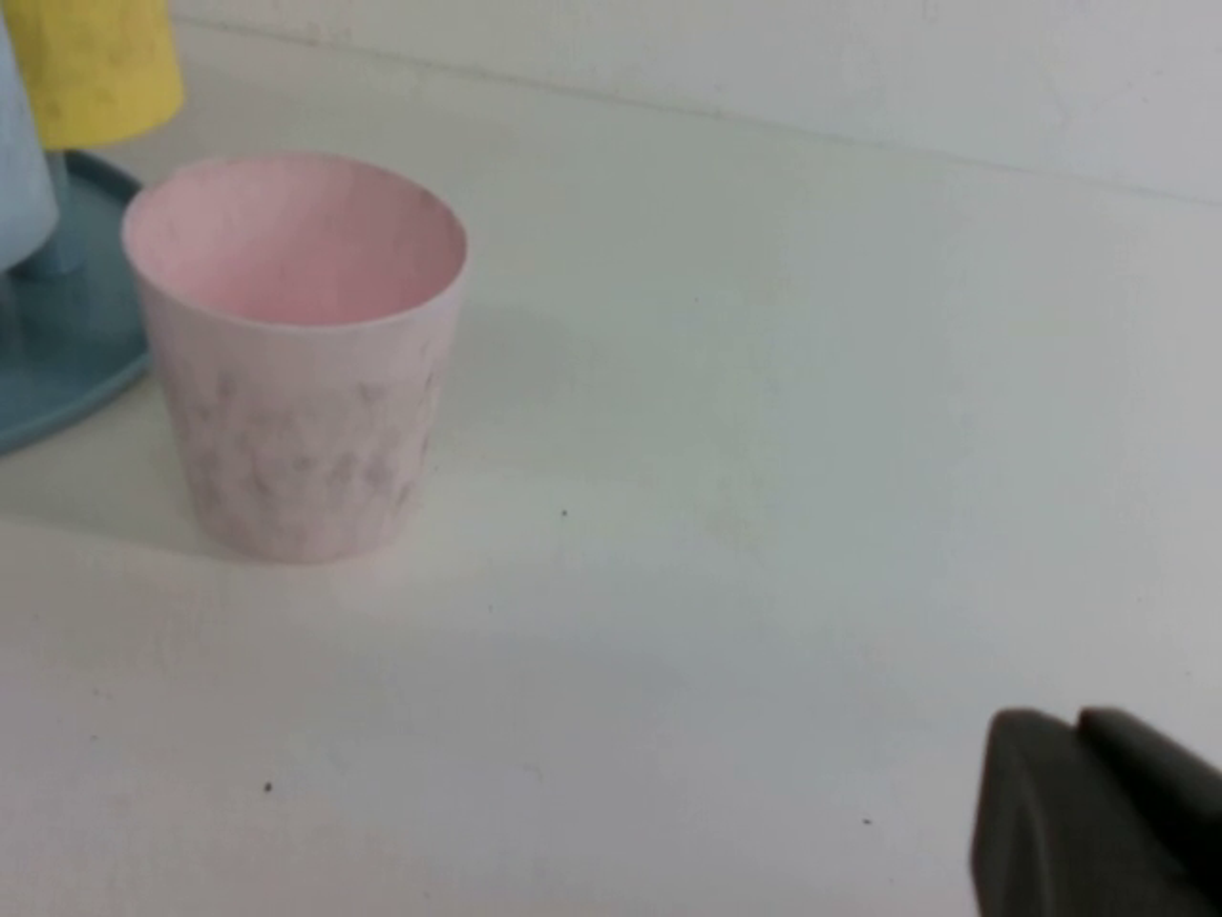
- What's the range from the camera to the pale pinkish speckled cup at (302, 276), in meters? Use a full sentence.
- Relative to the camera, the pale pinkish speckled cup at (302, 276) sits at a depth of 0.314 m.
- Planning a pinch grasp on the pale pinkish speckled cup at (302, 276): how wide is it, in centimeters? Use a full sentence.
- The width across the pale pinkish speckled cup at (302, 276) works out to 7.0 cm.
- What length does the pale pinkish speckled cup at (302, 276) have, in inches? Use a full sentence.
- From one end to the other, the pale pinkish speckled cup at (302, 276) is roughly 4.1 in.
